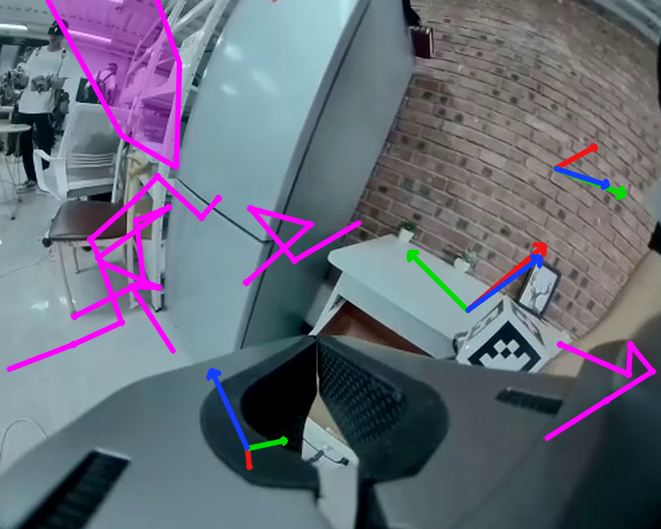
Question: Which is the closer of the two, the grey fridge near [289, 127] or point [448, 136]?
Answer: grey fridge near [289, 127]

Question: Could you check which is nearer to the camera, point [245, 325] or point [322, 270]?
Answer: point [245, 325]

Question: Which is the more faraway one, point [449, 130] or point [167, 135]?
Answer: point [449, 130]

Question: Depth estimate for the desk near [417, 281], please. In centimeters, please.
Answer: 44.9

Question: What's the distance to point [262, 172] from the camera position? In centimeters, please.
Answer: 38.8

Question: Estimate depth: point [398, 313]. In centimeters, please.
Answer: 38.0

